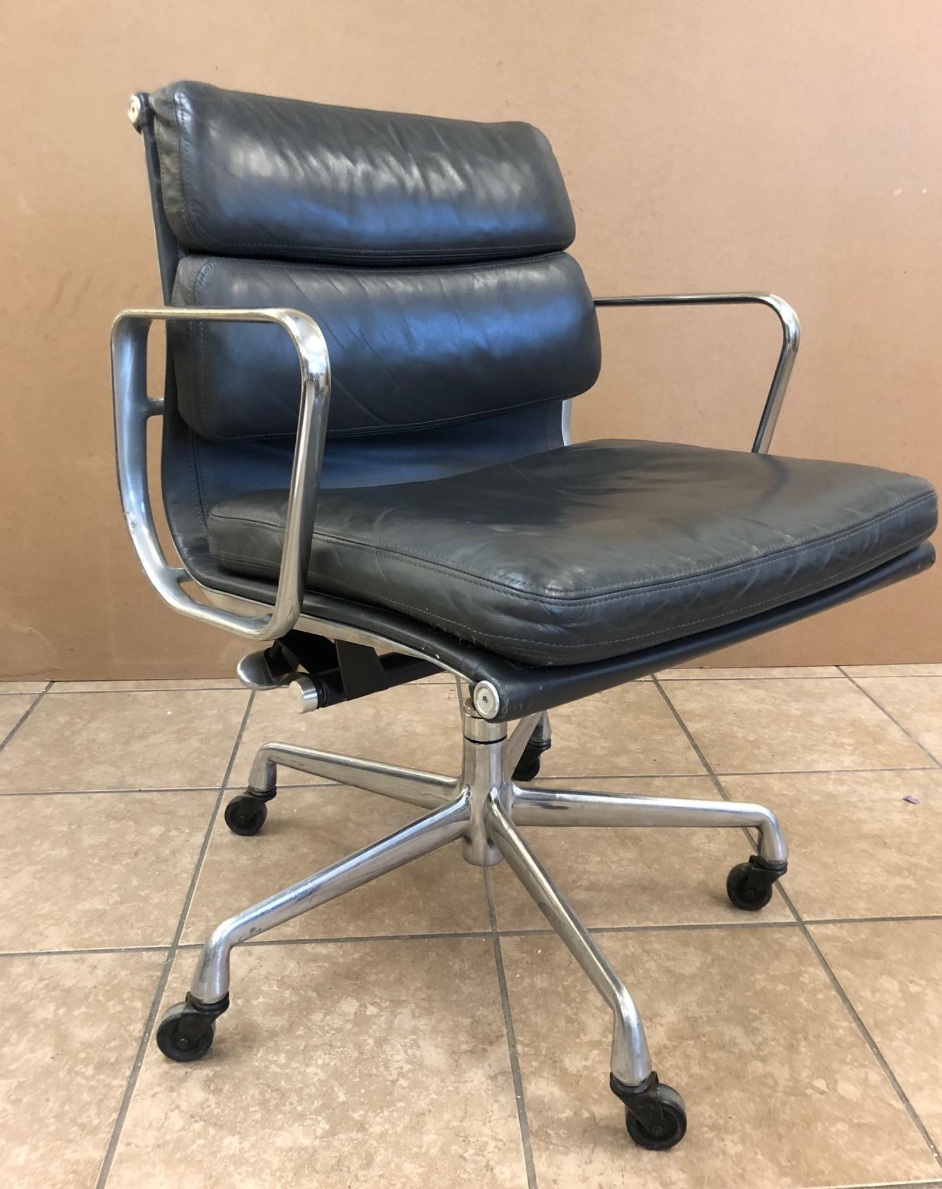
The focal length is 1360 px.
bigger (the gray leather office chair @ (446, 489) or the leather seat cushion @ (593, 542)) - The gray leather office chair
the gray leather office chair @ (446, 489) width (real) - 2 feet
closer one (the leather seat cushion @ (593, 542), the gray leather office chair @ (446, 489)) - The leather seat cushion
